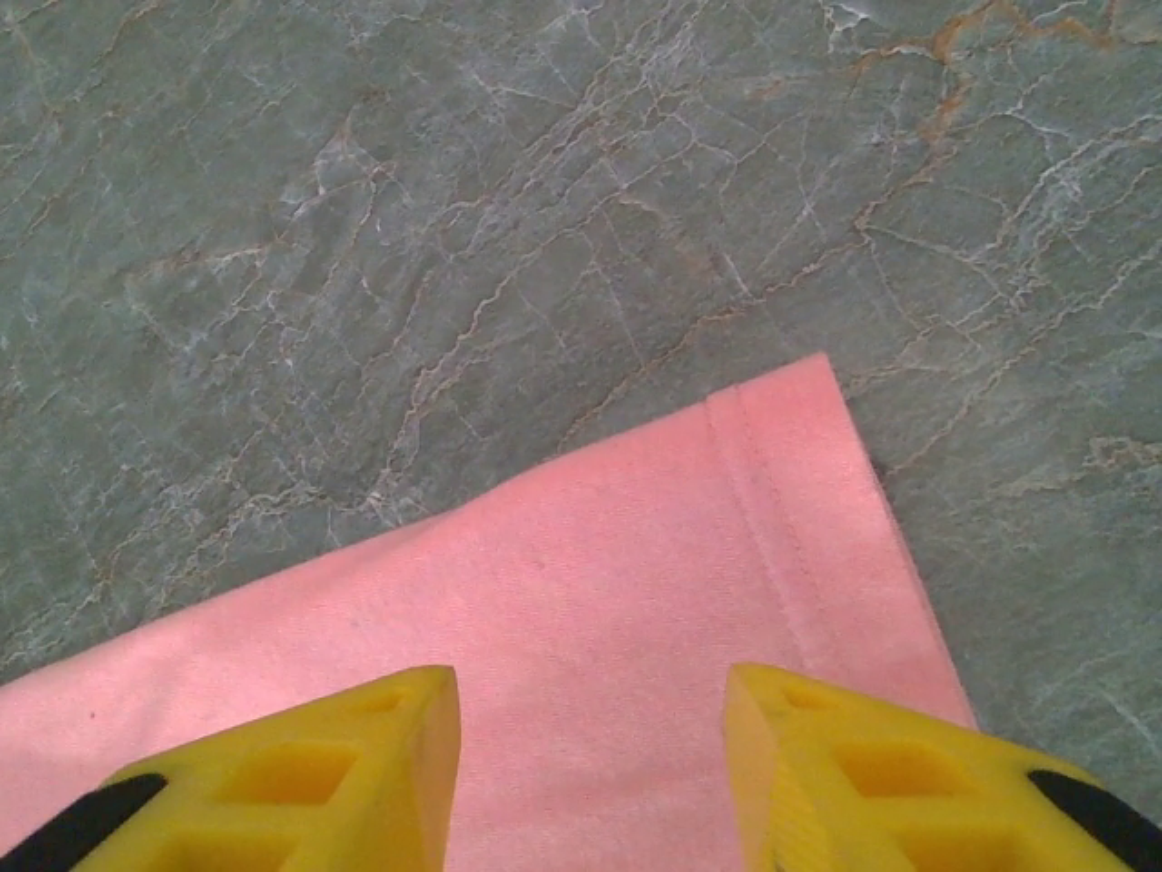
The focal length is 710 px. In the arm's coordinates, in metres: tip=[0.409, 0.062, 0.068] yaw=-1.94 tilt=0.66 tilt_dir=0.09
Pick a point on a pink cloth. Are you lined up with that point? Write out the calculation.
Pink cloth: pixel (590, 598)
Going straight down, the gripper lands at: (671, 638)
Error right in the image ≈ -0.016 m
Error up in the image ≈ 0.007 m
Image right, in the arm's axes = (cos(yaw), sin(yaw)) = (cos(-1.94), sin(-1.94)) = (-0.361, -0.933)
Image up, in the arm's axes = (-sin(yaw), cos(yaw)) = (0.933, -0.361)
Move = error right · image right + error up · image up = -0.016 · (-0.361, -0.933) + 0.007 · (0.933, -0.361) = (0.012, 0.012) m
Goal = tip + move = (0.409, 0.062) + (0.012, 0.012) = (0.421, 0.074) m
Distance to move = √(0.012² + 0.012²) = 0.017 m
Lined up (within 0.02 m)? 0.017 < 0.02, so yes
